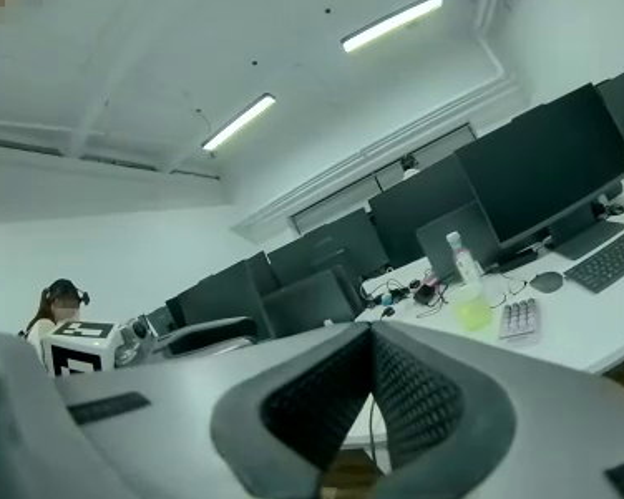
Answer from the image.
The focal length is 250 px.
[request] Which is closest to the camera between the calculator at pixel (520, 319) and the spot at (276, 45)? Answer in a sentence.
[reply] The calculator at pixel (520, 319) sits closer.
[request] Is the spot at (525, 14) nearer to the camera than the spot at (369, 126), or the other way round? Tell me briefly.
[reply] The spot at (525, 14), by the look of it.
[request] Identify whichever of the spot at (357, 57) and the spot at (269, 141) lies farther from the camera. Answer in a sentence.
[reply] I'd go with the spot at (269, 141).
